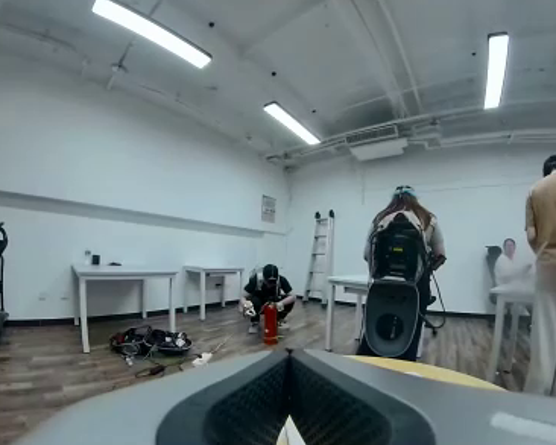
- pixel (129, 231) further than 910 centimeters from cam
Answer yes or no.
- no
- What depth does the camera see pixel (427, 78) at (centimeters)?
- roughly 561.9 centimeters
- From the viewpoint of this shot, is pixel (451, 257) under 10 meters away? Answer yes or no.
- yes
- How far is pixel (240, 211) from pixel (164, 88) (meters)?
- roughly 5.059 meters
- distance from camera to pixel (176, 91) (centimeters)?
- roughly 657.3 centimeters
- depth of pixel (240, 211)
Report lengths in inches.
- roughly 359.2 inches
